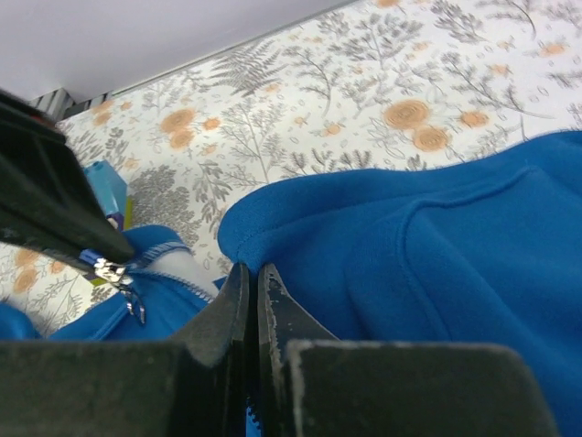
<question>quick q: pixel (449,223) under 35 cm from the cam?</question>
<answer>Yes.</answer>
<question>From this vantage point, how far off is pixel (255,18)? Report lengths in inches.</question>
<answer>24.1 in.</answer>
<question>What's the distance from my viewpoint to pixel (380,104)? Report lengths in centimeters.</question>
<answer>38.7 cm.</answer>
